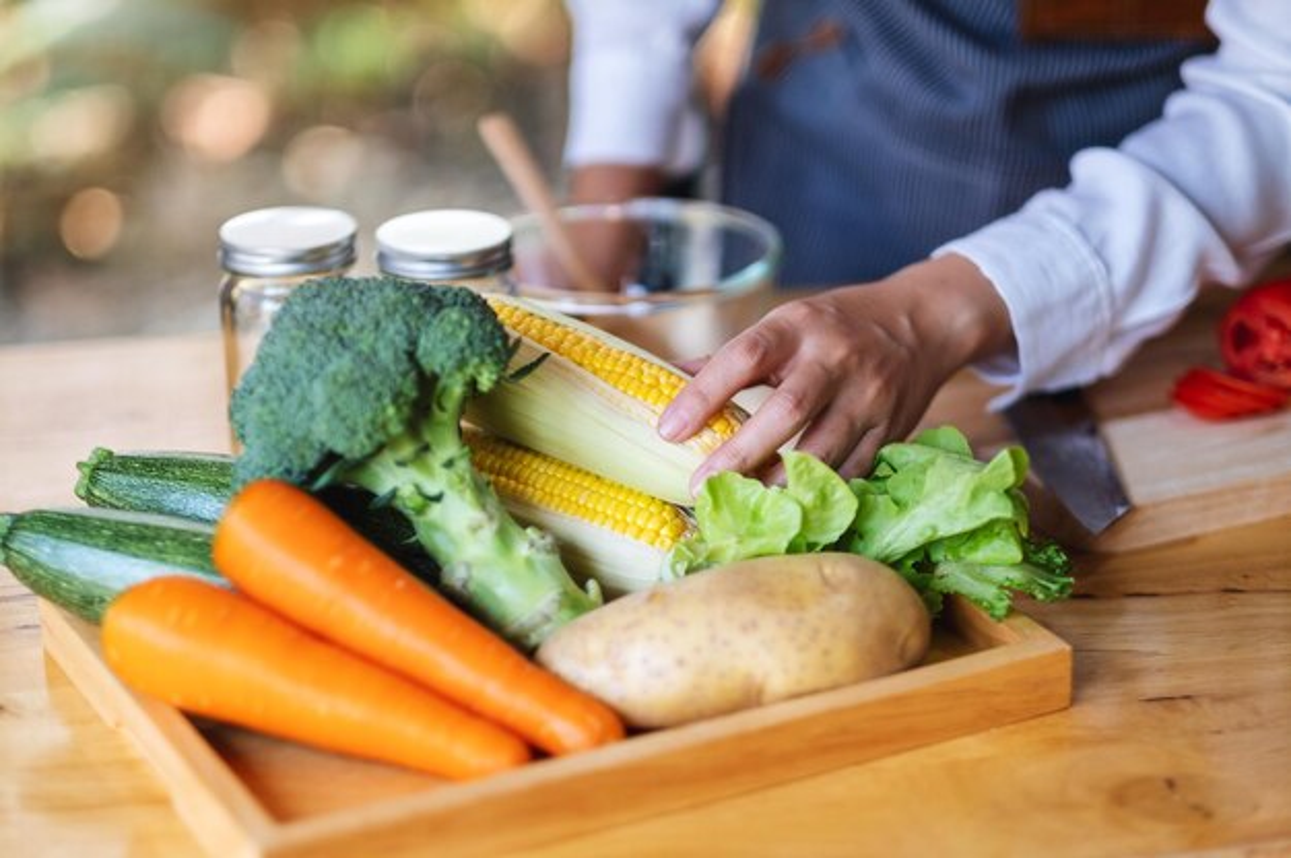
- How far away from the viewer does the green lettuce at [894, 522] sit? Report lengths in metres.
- I'd estimate 1.084 m.
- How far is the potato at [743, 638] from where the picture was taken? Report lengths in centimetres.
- Approximately 99.1 cm.
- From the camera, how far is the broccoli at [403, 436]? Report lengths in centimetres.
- Depth: 102.5 cm.
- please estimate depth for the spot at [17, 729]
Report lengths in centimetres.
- About 104.8 cm from the camera.
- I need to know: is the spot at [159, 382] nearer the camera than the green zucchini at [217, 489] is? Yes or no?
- No.
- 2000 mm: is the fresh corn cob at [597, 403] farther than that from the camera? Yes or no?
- No.
